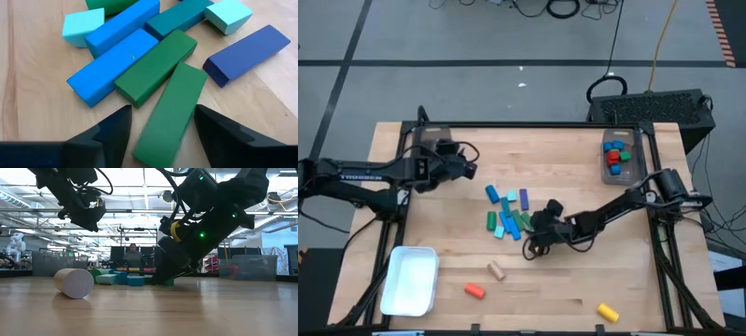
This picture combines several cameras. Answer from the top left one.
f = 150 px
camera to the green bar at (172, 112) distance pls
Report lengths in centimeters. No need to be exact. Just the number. 9
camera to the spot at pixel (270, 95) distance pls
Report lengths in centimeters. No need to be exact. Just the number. 12
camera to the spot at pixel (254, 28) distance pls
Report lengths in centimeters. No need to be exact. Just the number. 15
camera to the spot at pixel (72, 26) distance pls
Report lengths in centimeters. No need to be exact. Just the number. 11
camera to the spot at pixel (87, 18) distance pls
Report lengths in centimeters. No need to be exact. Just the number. 12
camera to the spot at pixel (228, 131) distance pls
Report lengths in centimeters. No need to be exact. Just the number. 7
